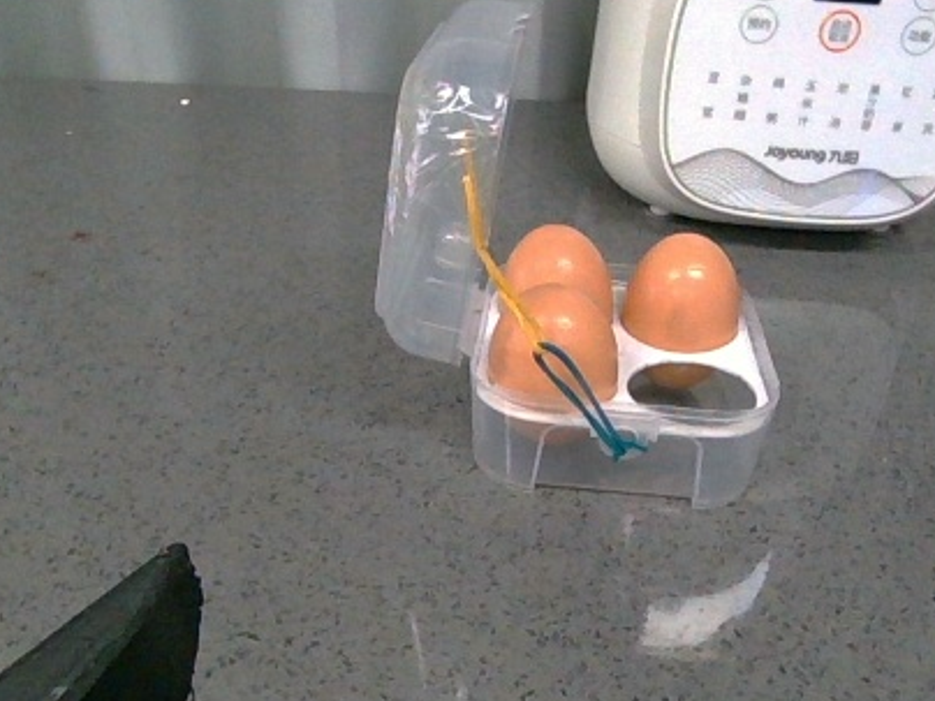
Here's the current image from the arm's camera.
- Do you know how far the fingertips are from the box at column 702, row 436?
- 19.5 centimeters.
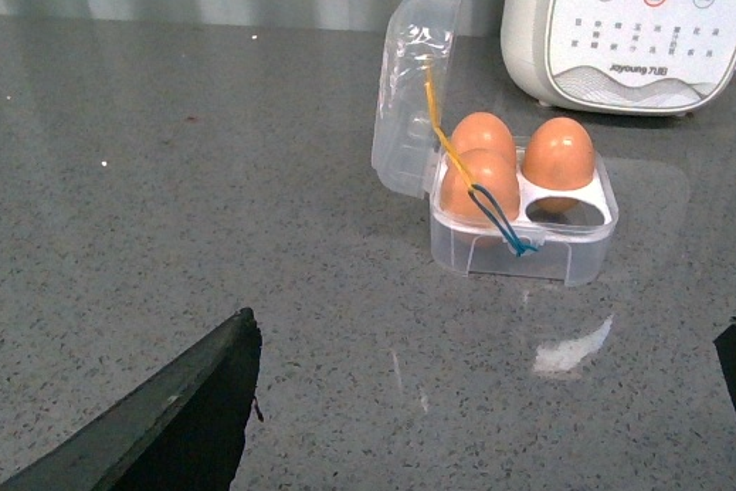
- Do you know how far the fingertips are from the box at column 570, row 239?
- 19.5 centimeters.
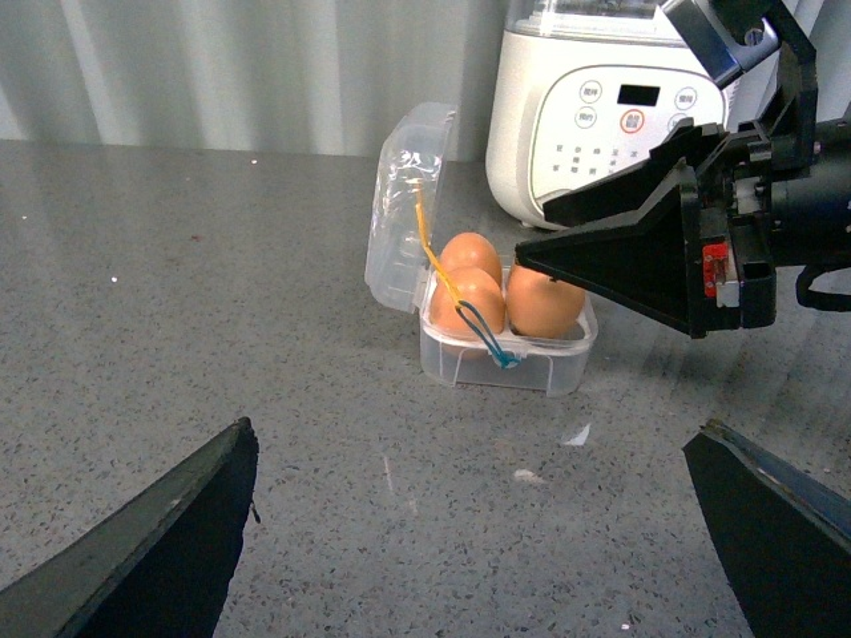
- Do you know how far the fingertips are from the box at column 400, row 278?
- 19.3 centimeters.
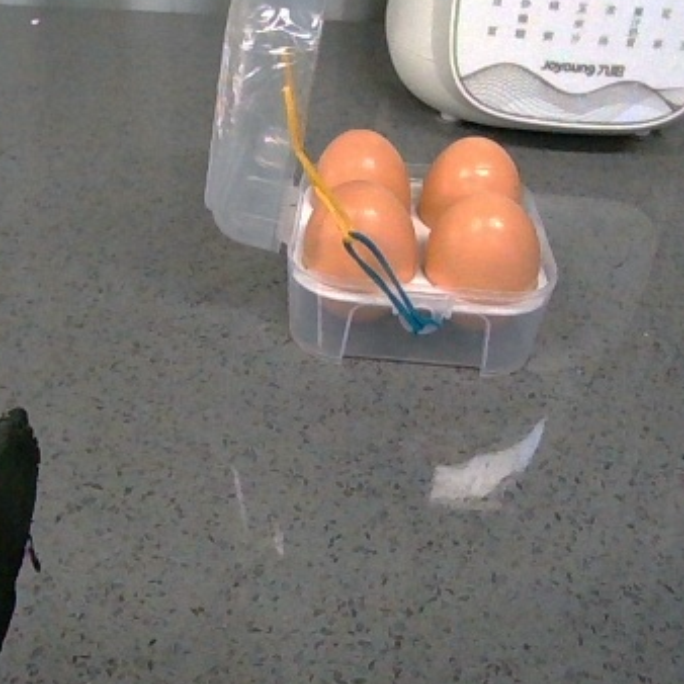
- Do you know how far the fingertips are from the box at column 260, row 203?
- 19.4 centimeters.
